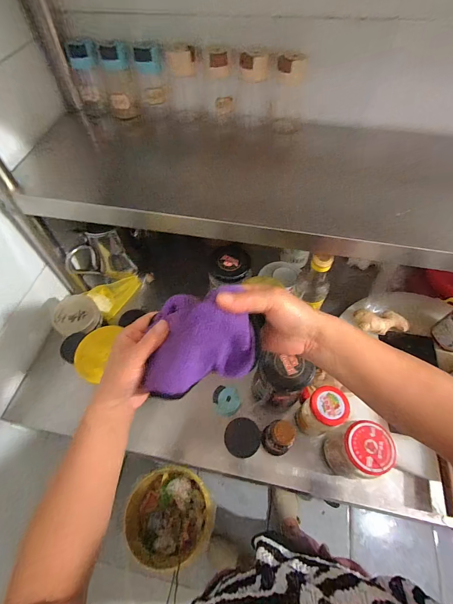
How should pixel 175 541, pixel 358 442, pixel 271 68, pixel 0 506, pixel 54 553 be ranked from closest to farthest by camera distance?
1. pixel 54 553
2. pixel 358 442
3. pixel 271 68
4. pixel 0 506
5. pixel 175 541

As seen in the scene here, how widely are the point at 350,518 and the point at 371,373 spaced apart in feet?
3.583

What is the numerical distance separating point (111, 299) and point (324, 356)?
524mm

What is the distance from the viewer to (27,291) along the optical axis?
57.9cm

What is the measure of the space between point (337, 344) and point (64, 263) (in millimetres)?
568

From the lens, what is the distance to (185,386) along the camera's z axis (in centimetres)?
29.6

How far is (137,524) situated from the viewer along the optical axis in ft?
2.941

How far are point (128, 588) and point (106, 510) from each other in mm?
887

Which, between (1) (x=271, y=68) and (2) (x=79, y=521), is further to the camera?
(1) (x=271, y=68)

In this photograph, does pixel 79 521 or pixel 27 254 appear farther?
pixel 27 254

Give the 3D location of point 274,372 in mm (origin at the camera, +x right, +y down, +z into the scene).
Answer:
(74, 109, 459)

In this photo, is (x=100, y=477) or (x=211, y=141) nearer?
(x=100, y=477)

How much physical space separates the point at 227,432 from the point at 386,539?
3.129 ft

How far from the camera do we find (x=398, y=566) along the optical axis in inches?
37.59

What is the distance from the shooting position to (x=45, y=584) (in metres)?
0.269

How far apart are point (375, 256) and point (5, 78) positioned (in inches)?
30.61

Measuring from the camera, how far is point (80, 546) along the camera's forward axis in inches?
11.41

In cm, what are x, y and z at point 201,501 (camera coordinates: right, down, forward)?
(-8.1, 63.5, 94.0)

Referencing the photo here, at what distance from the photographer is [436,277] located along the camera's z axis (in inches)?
27.32

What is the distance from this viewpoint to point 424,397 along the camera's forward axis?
27.1cm

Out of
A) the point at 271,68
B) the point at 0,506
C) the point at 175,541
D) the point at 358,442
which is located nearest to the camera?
the point at 358,442

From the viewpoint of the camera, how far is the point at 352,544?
1.026 meters

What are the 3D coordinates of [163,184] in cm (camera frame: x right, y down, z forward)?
(-13.7, -25.8, 64.7)
